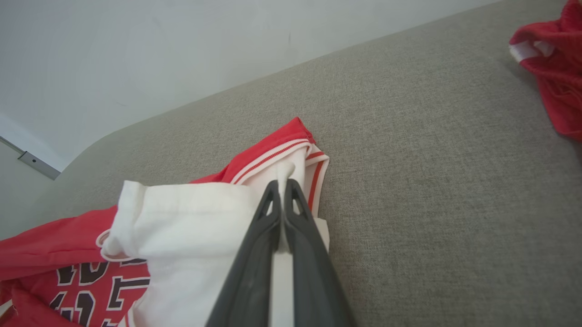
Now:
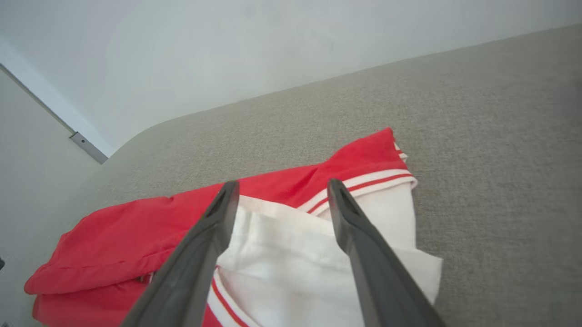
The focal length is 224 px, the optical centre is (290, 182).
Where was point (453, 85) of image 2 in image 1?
[383, 73]
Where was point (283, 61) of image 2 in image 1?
[231, 57]
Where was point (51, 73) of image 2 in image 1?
out of view
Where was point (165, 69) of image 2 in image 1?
[109, 76]
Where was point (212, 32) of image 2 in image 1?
[151, 32]
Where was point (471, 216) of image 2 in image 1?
[387, 220]
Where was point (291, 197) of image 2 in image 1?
hidden
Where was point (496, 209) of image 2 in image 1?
[412, 210]
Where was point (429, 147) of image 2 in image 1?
[353, 145]
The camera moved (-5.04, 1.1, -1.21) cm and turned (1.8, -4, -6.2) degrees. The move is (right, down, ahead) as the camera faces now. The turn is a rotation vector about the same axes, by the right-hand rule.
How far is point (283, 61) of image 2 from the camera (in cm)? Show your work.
Same point in image 1: (231, 57)
Lens distortion: small
With the camera's turn undone = (231, 57) rotated by (-1.8, 4, 6.2) degrees = (261, 63)
Shift in x = 261 - 283 = -22 px
Pixels from centre = 261 - 290 = -29 px
Depth = (focal length × move right - pixels from centre × move ahead) / shift = (224 × (-5.04) - (-29) × (-1.21)) / (-22) = (-1128.96 - 35.09) / (-22) = -1164.05 / (-22) = 52.9 cm
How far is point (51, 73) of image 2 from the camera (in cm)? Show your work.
Same point in image 1: out of view, so can't triangulate
Estimated depth ≈ 74.7 cm
